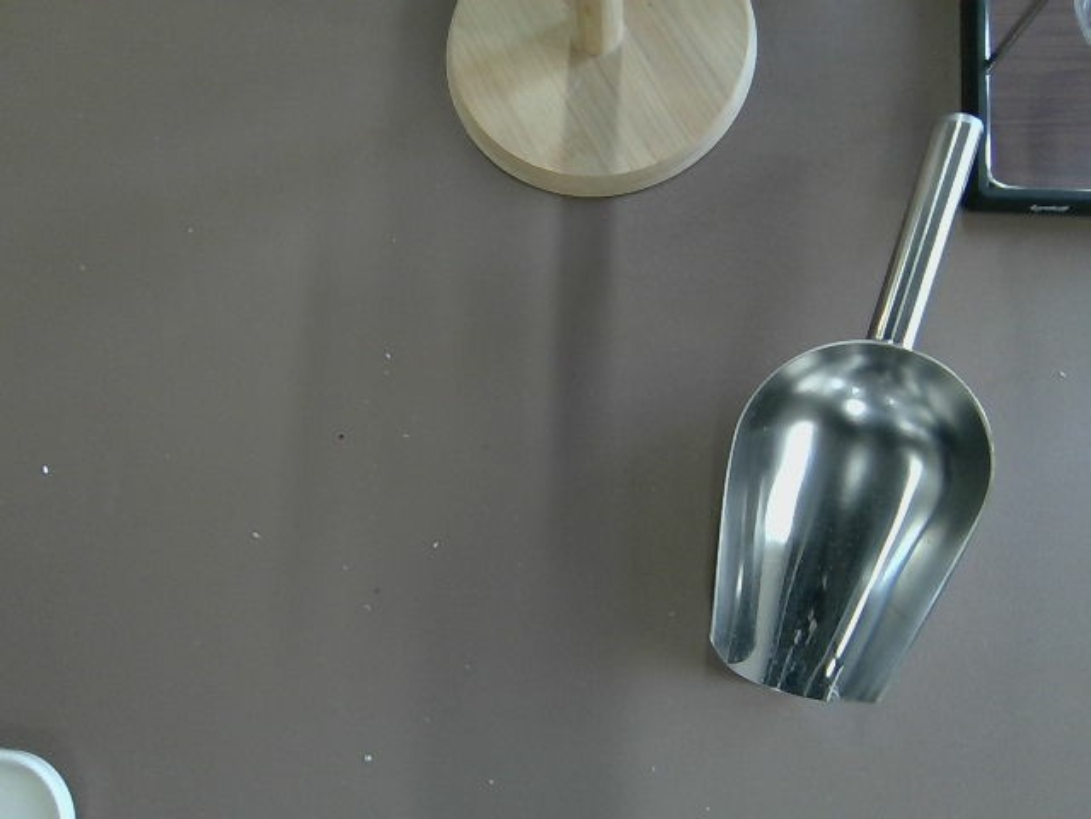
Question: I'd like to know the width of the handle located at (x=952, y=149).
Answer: 1.6 cm

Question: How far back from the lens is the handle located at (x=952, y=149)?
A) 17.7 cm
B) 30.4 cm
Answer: B

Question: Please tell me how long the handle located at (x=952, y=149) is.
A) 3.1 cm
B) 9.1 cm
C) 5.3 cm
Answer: B

